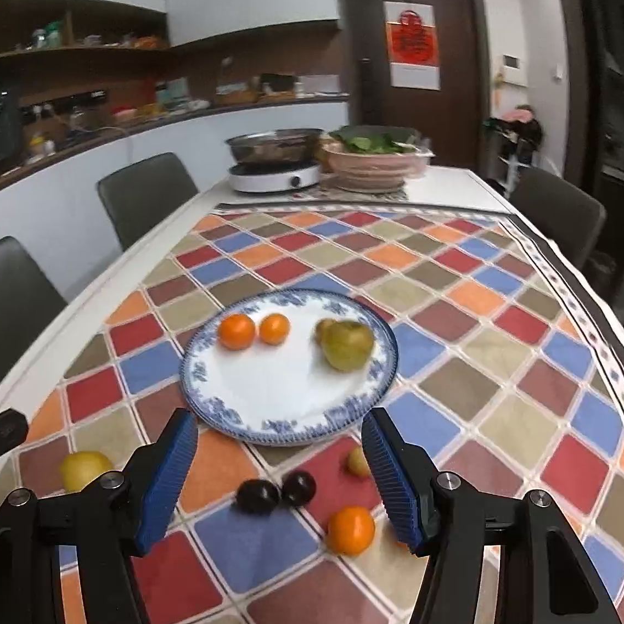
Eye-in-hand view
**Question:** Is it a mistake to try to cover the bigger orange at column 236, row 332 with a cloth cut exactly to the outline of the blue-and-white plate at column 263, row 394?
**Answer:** No.

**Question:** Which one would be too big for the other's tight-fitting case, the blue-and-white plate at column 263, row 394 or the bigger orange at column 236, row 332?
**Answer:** The blue-and-white plate.

